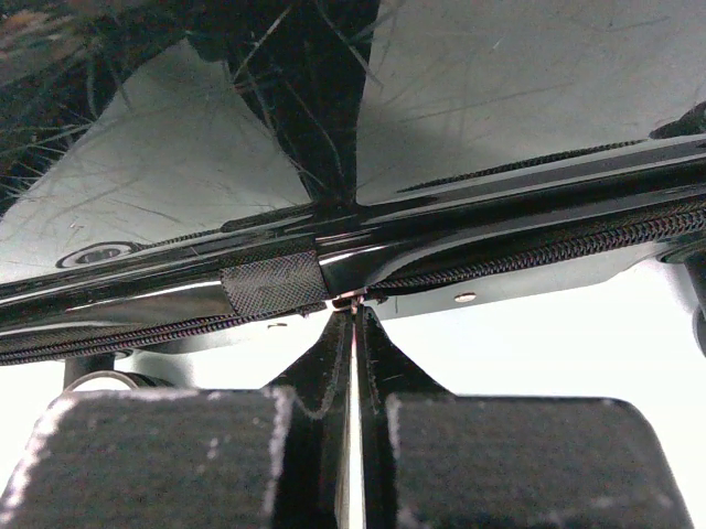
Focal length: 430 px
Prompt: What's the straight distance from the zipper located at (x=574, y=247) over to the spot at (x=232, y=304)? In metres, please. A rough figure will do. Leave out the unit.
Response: 0.10

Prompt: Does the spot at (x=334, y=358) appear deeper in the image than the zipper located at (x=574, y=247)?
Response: Nope.

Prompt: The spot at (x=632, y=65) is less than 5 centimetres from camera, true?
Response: Nope.

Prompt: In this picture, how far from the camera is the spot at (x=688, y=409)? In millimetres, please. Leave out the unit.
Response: 204

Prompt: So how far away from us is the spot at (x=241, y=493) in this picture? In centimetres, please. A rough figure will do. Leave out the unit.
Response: 3

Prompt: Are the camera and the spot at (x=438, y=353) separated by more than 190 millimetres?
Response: Yep.

